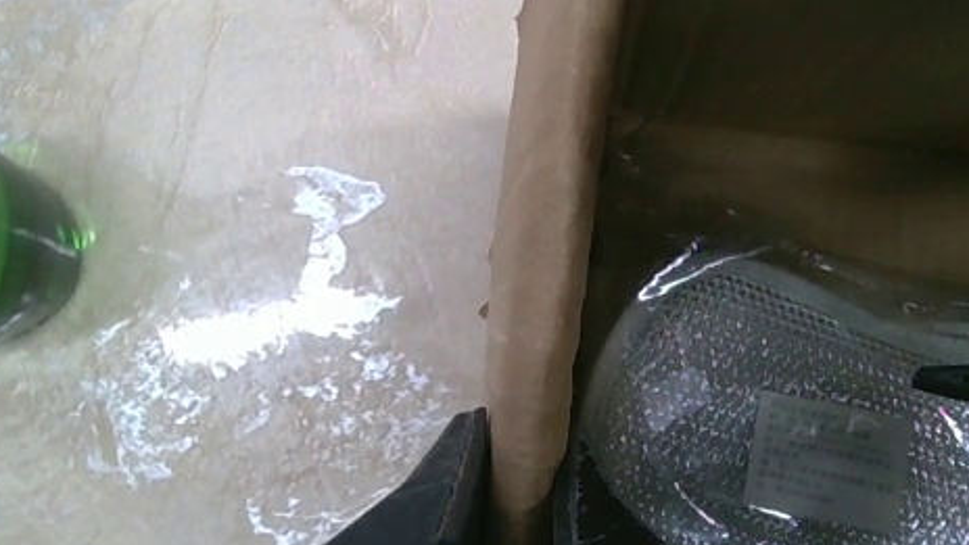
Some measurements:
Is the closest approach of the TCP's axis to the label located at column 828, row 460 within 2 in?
No.
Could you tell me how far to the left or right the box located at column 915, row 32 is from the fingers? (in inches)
Right 3.6 in.
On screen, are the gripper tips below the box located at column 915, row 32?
Yes.
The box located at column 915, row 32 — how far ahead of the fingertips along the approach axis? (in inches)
3.8 in.
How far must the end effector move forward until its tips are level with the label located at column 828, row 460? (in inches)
1.3 in.
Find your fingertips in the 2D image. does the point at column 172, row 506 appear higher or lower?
Lower.
